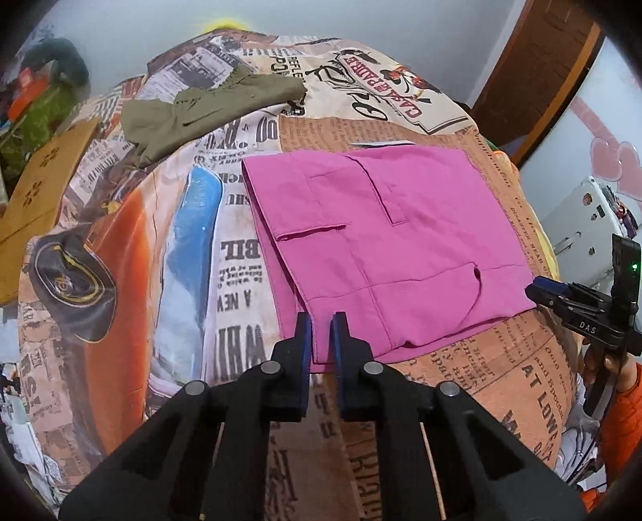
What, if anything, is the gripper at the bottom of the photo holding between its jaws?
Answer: The gripper's jaws are open and hold nothing between them.
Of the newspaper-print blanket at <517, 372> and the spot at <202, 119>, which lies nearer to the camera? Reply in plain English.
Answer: Depth-wise, of the newspaper-print blanket at <517, 372> and the spot at <202, 119>, the nearer is the newspaper-print blanket at <517, 372>.
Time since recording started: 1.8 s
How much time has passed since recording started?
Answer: 1.8 s
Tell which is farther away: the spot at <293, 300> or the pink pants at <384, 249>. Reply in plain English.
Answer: Of the spot at <293, 300> and the pink pants at <384, 249>, the camera is farther from the pink pants at <384, 249>.
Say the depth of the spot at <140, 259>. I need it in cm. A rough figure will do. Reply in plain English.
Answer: As far as I can tell, the spot at <140, 259> is 20 cm from the camera.
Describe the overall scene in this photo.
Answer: A pink folded garment lies on a bed covered with a newspaper-print spread, with an olive green cloth further back. A black two-jawed gripper reaches in from the bottom, and a person in an orange sleeve holds another black device at the right. A brown door and a white wall with pink heart shapes are in the background.
